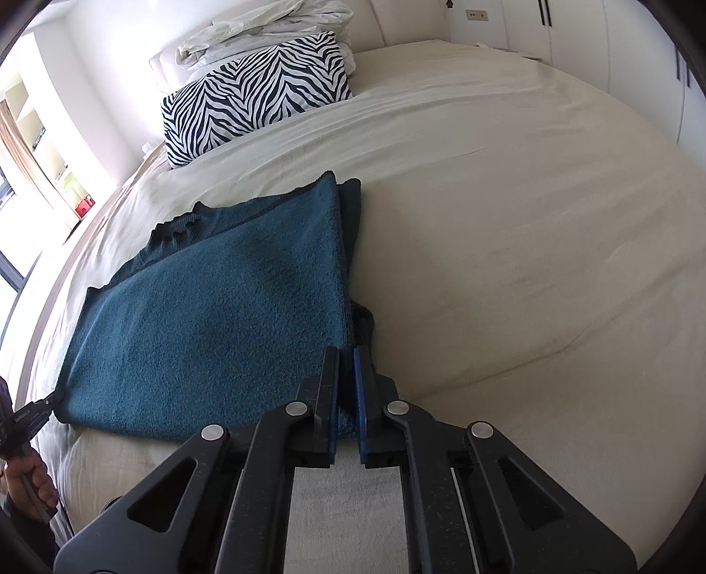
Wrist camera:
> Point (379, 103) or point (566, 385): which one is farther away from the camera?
Point (379, 103)
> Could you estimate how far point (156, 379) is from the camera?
6.8 inches
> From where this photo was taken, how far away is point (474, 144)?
10.0 inches
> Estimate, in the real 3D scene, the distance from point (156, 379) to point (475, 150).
14.9 inches
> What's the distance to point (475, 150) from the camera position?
9.7 inches
